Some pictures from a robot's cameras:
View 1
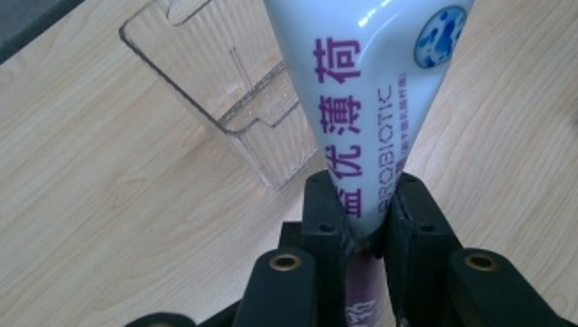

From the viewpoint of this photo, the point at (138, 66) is 35 centimeters away.
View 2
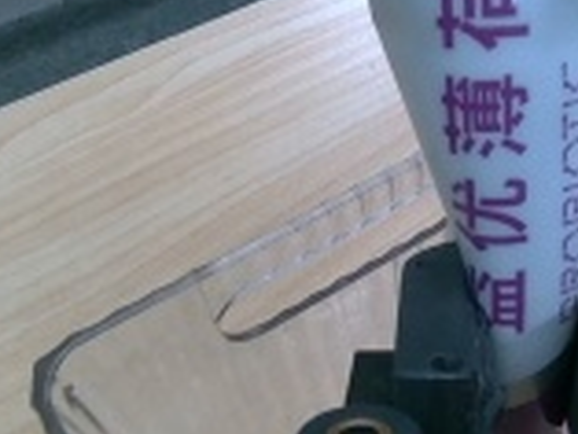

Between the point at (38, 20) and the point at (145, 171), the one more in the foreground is the point at (145, 171).
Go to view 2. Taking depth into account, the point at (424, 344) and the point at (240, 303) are 6 centimeters apart.
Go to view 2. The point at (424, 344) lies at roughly 8 centimeters from the camera.
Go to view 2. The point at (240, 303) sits 13 centimeters from the camera.
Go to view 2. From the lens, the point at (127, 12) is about 132 centimeters away.
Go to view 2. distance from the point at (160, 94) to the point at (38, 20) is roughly 109 centimeters
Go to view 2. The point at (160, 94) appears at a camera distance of 32 centimeters.
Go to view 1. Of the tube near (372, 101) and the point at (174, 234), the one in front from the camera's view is the tube near (372, 101).
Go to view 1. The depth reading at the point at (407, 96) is 7 centimeters.
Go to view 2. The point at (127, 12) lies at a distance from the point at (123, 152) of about 108 centimeters.
